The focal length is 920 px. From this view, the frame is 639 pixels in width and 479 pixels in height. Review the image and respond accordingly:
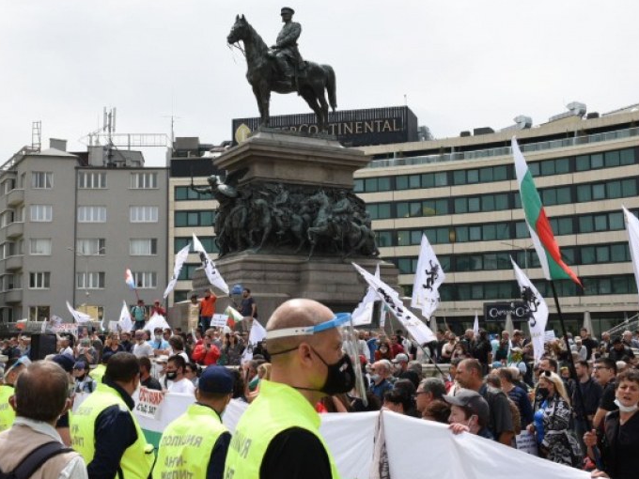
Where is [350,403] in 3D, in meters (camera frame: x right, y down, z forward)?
(0.30, 1.63, 9.17)

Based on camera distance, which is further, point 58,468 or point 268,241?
point 268,241

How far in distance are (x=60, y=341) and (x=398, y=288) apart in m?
9.62

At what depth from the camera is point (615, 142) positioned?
7860cm

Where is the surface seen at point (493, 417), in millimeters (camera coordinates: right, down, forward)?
(1716, 1753, 9076)

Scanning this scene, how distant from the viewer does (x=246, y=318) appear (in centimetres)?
2366

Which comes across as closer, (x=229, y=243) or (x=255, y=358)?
(x=255, y=358)

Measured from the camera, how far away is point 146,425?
37.3ft

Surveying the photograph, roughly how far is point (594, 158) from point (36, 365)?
7963cm

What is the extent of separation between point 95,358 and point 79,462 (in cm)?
1924

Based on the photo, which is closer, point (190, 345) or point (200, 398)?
point (200, 398)

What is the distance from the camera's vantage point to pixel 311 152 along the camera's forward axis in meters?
28.2

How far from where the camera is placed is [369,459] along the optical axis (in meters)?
7.59

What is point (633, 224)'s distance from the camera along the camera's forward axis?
12.9 metres

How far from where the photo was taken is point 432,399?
328 inches

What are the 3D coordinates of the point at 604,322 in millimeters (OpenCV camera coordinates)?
(24369, 7106, 78707)

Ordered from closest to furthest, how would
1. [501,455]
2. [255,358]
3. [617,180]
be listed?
1. [501,455]
2. [255,358]
3. [617,180]

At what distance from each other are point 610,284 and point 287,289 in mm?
58924

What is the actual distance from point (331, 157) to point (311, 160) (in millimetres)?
637

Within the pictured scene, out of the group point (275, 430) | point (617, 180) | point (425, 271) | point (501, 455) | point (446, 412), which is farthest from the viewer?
point (617, 180)

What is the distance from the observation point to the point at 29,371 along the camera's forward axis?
454 centimetres

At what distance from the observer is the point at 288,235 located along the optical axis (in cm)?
2746

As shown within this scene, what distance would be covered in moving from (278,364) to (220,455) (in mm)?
2549
